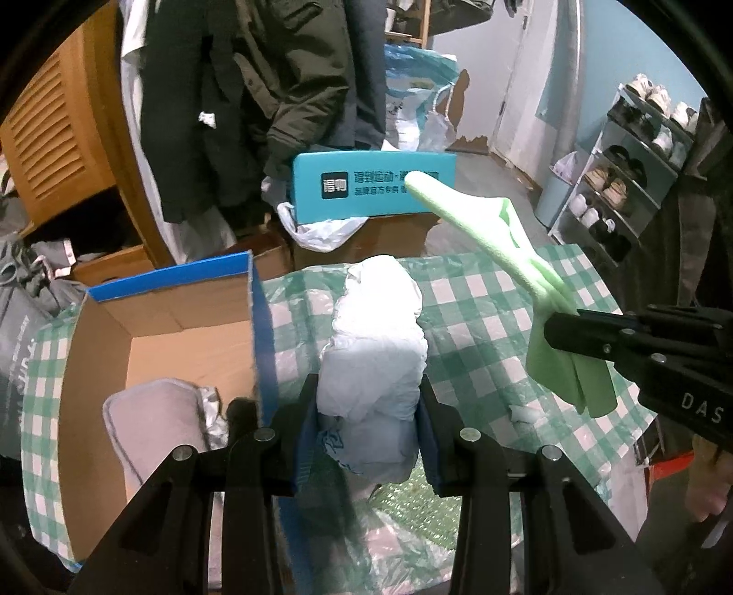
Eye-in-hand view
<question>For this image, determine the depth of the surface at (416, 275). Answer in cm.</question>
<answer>38.7</answer>
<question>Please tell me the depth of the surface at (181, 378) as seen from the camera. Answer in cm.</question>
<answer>27.8</answer>
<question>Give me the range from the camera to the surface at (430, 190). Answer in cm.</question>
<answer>12.4</answer>
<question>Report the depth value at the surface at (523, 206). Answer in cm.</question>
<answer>128.0</answer>
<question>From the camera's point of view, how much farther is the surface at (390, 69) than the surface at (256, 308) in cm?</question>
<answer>18.8</answer>
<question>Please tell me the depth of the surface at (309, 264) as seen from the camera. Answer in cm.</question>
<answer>67.3</answer>
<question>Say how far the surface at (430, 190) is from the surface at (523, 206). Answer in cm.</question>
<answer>150.7</answer>
